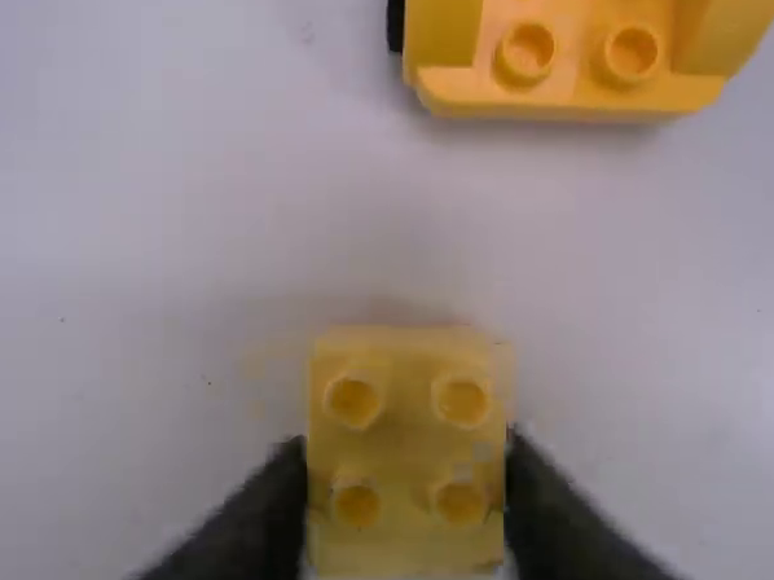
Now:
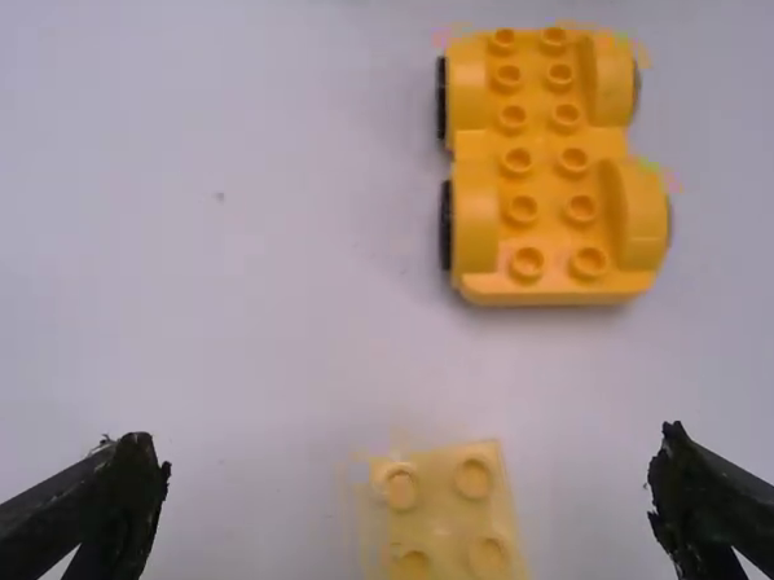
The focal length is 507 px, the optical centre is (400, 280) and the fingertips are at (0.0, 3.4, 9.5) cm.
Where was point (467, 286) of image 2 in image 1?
[426, 87]
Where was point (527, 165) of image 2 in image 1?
out of view
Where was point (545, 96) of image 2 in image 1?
out of view
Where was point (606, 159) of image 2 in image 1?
out of view
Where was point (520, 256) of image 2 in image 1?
[517, 39]
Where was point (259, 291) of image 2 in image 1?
[107, 79]
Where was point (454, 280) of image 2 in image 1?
[407, 72]
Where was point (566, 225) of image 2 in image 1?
out of view
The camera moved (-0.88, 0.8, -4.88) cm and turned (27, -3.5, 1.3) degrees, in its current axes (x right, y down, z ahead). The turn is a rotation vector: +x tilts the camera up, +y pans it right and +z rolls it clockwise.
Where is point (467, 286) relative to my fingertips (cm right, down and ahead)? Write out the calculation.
Same point in image 1: (426, 87)
Lens distortion: small
With the camera's turn undone = (426, 87) rotated by (-27, 3.5, -1.3) degrees = (454, 334)
Shift in y = 334 − 286 = 48 px
Pixels from centre = 334 − 280 = 54 px
Depth = (focal length × move down − pixels from centre × move ahead) ÷ shift = (507 × 0.8 − 54 × (-4.88)) ÷ 48 = (405.6 − (-263.52)) ÷ 48 = 669.12 ÷ 48 = 13.9 cm
Right of the camera = (x − centre x) × depth ÷ focal length = (467 − 400) × 13.9 ÷ 507 = 1.8 cm
Down from the camera = (y − centre y) × depth ÷ focal length = (286 − 280) × 13.9 ÷ 507 = 0.2 cm
Offset = (right, down, depth) − fingertips = (1.8, 0.2, 13.9) − (0.0, 3.4, 9.5) = (1.8, -3.2, 4.4) cm
Between the fingers? no
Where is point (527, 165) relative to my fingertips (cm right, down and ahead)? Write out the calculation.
Same point in image 1: out of view, so can't triangulate
Depth by eye ≈ 14.7 cm
Right of the camera = (x − centre x) × depth ÷ focal length = (527 − 400) × 14.7 ÷ 507 = 3.7 cm
Down from the camera = (y − centre y) × depth ÷ focal length = (165 − 280) × 14.7 ÷ 507 = -3.3 cm
Offset = (right, down, depth) − fingertips = (3.7, -3.3, 14.7) − (0.0, 3.4, 9.5) = (3.7, -6.7, 5.2) cm
Between the fingers? no
